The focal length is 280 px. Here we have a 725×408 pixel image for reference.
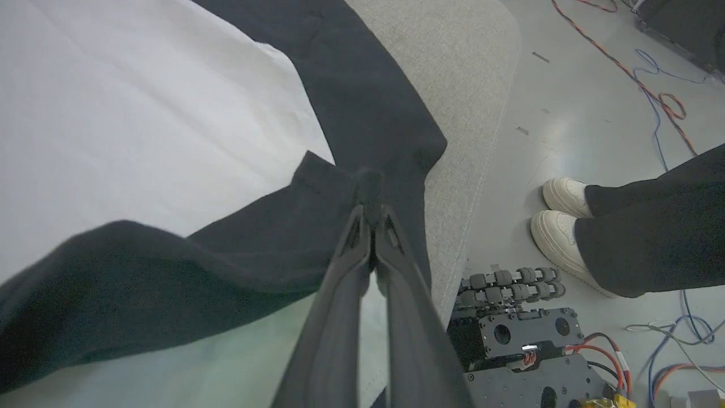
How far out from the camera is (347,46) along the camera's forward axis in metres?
0.243

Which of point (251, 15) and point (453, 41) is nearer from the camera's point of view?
point (251, 15)

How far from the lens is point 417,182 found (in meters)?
0.210

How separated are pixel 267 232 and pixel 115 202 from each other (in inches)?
3.02

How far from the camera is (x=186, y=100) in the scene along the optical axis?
175 mm

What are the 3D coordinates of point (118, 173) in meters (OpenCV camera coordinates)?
(-0.129, -0.011, 0.145)

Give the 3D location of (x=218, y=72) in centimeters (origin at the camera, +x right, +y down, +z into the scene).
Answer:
(-9.7, -8.4, 19.1)

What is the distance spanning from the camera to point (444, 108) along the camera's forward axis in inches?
10.22

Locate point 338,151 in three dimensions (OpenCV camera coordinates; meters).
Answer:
(-0.015, -0.030, 0.198)

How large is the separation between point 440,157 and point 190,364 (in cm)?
21.3

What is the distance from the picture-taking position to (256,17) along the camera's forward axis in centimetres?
22.3

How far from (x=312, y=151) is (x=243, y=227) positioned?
2.56 inches

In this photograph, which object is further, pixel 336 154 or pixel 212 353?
pixel 336 154

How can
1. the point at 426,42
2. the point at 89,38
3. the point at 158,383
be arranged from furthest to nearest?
the point at 426,42
the point at 89,38
the point at 158,383

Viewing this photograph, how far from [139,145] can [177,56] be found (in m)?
0.075

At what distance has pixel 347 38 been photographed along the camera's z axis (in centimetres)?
24.8

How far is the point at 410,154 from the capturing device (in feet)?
0.708

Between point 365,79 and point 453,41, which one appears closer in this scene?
point 365,79

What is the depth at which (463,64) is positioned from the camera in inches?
11.50

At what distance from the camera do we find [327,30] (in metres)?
0.244

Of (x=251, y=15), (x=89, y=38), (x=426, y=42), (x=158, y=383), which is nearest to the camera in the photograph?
(x=158, y=383)

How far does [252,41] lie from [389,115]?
0.391 feet

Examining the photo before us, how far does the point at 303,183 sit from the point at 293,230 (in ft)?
0.100
